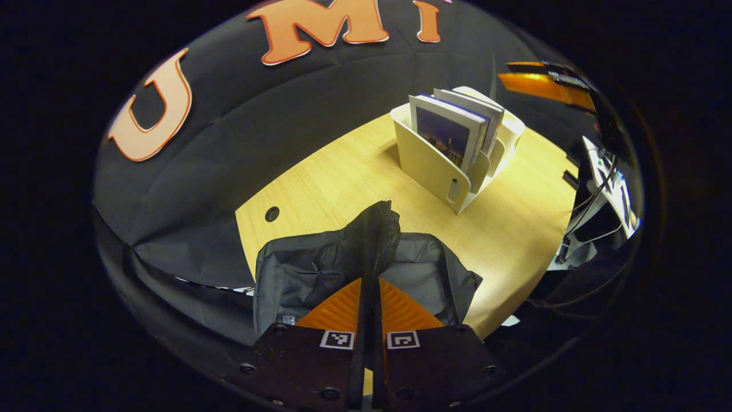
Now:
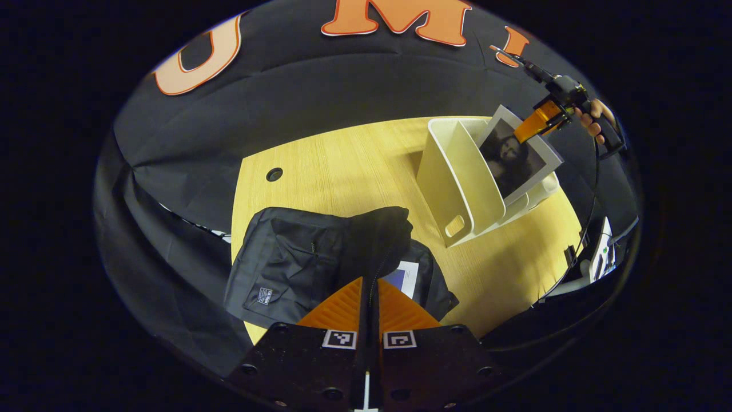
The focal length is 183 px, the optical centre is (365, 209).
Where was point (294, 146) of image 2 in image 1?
[279, 181]
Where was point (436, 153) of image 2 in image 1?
[408, 136]
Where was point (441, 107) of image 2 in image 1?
[392, 101]
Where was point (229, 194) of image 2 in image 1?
[236, 249]
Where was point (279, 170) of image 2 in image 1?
[275, 209]
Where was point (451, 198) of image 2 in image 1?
[440, 168]
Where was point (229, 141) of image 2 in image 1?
[217, 196]
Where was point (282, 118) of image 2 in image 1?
[258, 159]
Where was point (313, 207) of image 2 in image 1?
[323, 227]
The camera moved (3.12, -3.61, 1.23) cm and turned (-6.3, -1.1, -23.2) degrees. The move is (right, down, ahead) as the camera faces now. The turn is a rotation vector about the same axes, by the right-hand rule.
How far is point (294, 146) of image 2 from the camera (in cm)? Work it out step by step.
Match in image 1: (279, 181)
Lens distortion: too large to triangulate
Estimated depth ~ 56.4 cm
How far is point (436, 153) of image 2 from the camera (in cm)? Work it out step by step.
Match in image 1: (408, 136)
Lens distortion: too large to triangulate
Estimated depth ~ 32.8 cm
